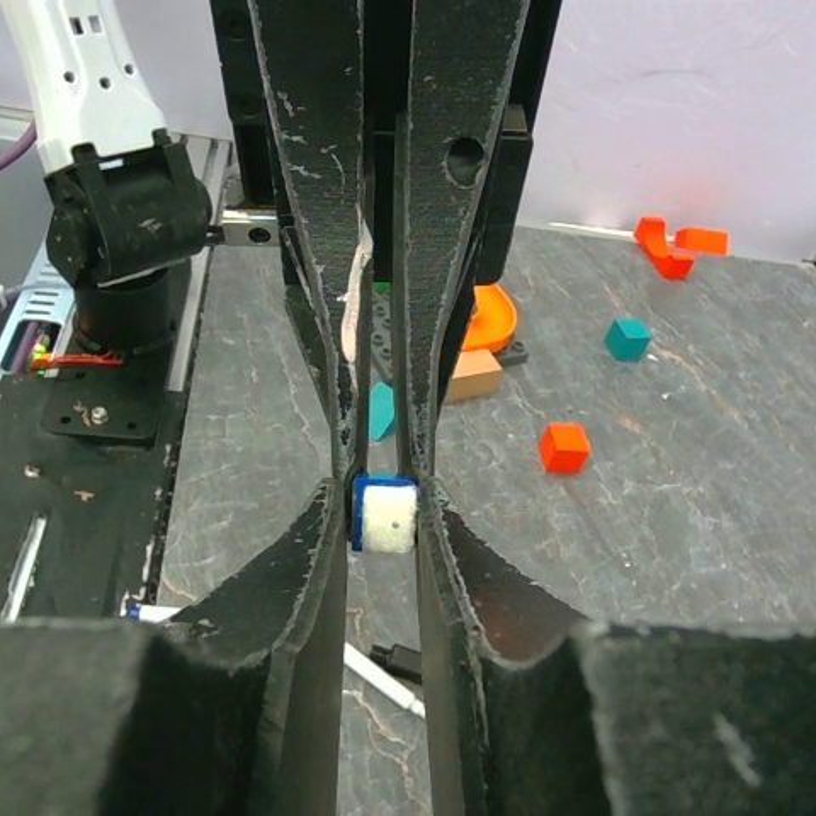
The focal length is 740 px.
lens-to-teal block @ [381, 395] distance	6 in
